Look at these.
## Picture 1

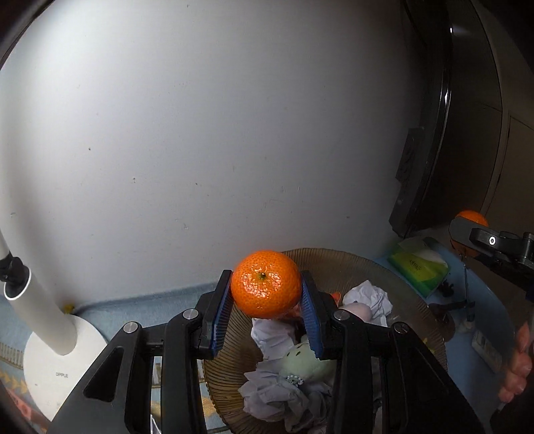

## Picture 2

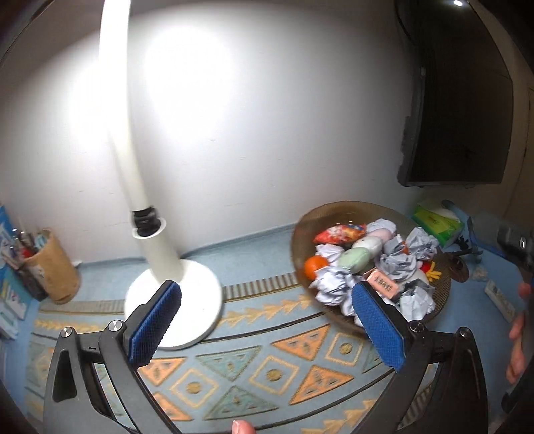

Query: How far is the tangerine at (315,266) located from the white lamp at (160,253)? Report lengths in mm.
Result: 189
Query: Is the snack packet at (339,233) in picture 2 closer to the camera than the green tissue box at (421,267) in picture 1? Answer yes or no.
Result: Yes.
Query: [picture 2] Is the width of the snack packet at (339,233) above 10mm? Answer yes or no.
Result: Yes.
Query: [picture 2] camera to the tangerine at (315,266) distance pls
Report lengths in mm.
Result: 253
